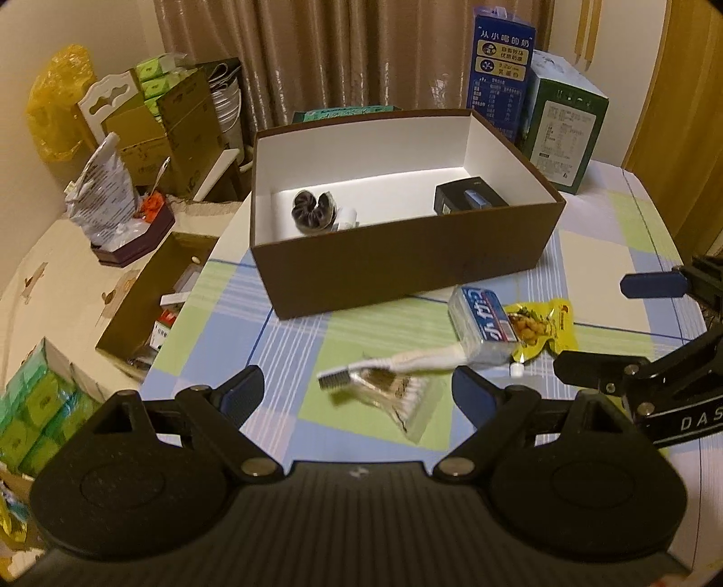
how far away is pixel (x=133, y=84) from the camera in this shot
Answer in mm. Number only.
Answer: 960
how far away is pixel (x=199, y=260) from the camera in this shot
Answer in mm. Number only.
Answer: 746
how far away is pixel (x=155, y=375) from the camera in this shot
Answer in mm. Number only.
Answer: 323
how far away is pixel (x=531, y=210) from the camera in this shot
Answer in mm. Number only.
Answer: 309
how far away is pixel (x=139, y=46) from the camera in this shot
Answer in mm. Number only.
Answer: 1096
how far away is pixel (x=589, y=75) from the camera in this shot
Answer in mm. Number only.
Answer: 653
